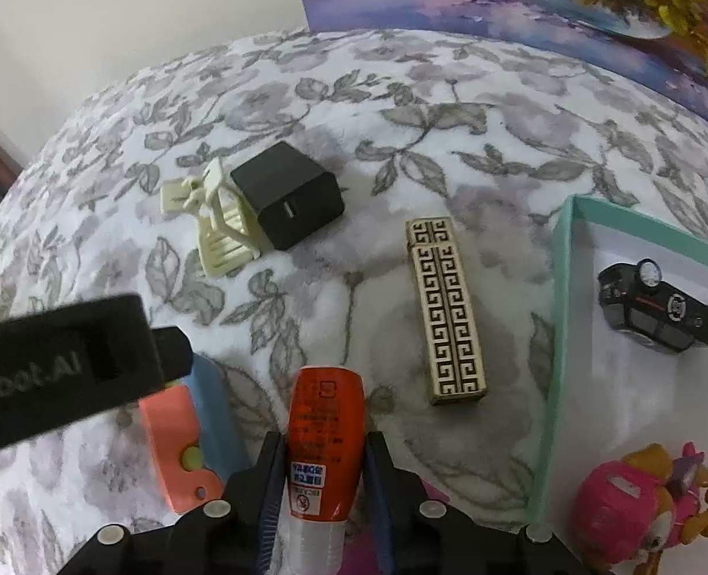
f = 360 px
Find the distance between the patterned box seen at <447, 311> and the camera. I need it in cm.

I'd estimate 13.5 cm.

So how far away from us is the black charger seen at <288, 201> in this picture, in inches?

Roughly 6.4 in from the viewpoint.

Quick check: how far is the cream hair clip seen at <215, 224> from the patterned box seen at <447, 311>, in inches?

It comes to 4.3 in.

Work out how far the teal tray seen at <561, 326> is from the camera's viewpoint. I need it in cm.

About 11.4 cm.

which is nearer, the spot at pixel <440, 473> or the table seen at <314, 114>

That would be the spot at pixel <440, 473>.

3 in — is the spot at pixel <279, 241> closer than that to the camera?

No.

